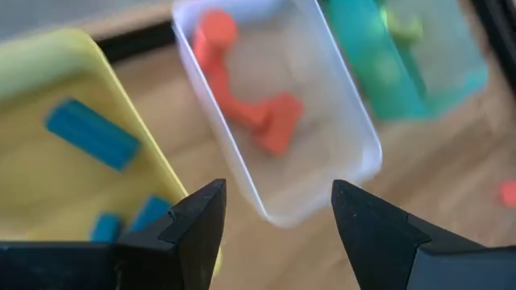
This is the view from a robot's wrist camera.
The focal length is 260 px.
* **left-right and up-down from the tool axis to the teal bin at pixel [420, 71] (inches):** 8.2 to the right, 1.3 up
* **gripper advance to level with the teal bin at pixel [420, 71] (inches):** 10.7
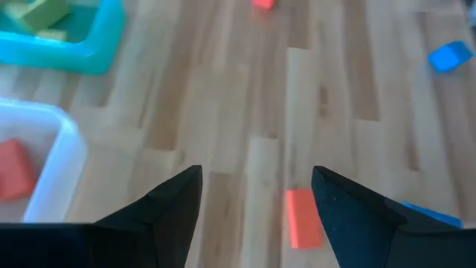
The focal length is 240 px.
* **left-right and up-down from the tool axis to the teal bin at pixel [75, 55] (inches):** 7.4 to the left, 1.9 up
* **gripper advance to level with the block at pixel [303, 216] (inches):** 4.6
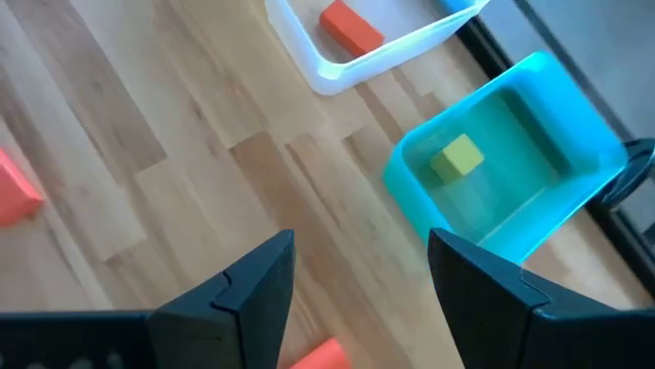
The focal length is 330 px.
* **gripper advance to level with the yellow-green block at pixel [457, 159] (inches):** 7.4
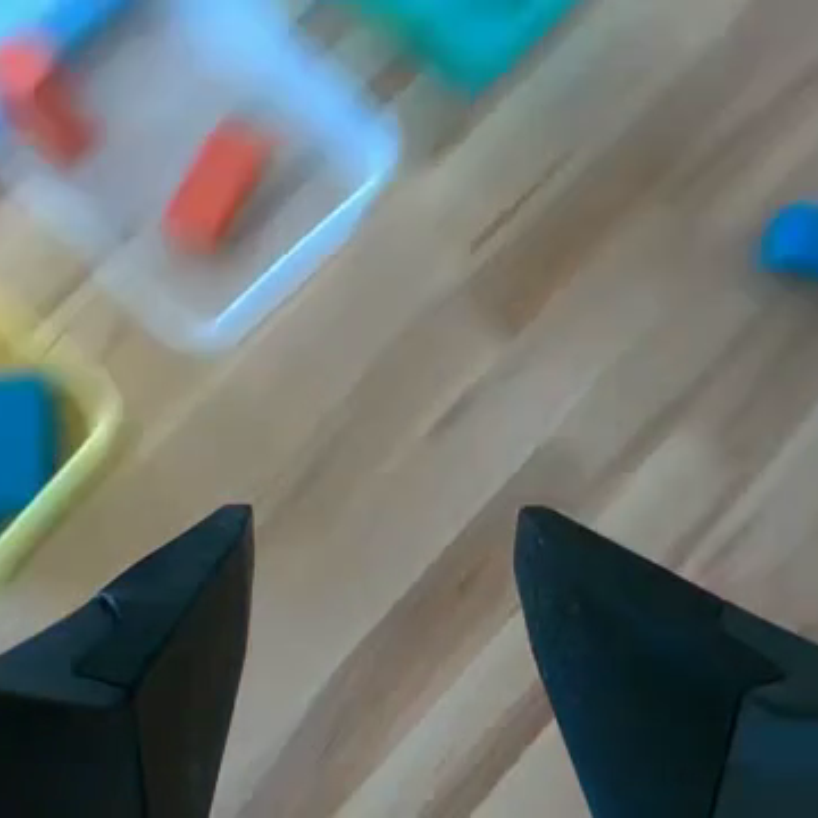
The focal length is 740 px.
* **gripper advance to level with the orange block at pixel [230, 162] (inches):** 11.3
